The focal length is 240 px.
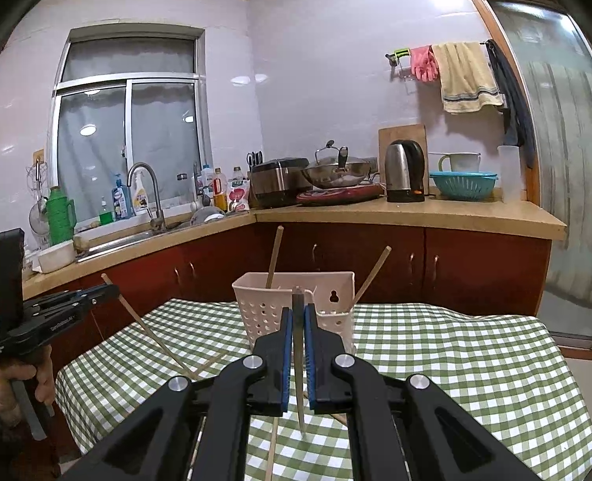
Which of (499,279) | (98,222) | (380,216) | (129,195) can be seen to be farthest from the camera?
(129,195)

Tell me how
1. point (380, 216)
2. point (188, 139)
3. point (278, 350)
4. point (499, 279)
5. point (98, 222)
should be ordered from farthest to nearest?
point (188, 139) → point (98, 222) → point (380, 216) → point (499, 279) → point (278, 350)

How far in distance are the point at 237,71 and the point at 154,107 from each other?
2.246 ft

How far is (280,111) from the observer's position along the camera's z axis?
1546 mm

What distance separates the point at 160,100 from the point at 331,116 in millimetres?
1211

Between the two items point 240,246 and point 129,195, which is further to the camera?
point 129,195

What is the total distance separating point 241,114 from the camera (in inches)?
62.79

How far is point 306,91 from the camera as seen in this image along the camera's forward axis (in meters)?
1.356

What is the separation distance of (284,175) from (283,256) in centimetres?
39.3

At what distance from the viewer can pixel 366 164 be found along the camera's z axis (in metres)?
0.959

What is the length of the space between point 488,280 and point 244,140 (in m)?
1.679

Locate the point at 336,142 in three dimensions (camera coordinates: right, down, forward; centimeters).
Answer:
(23.3, -57.4, 132.6)

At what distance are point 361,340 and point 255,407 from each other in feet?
1.281

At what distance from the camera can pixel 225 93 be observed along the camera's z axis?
4.859 feet

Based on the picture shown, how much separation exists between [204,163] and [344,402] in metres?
1.740

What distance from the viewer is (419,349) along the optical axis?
13.59 inches

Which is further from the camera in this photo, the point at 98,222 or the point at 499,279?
the point at 98,222

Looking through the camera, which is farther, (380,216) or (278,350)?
(380,216)

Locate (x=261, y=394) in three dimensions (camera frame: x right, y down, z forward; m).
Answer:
(-0.011, 0.049, 0.066)

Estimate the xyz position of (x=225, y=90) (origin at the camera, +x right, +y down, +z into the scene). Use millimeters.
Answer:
(-513, -1103, 1476)

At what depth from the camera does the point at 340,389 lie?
0.067 m

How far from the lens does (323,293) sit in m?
0.380

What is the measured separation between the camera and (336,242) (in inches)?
31.46
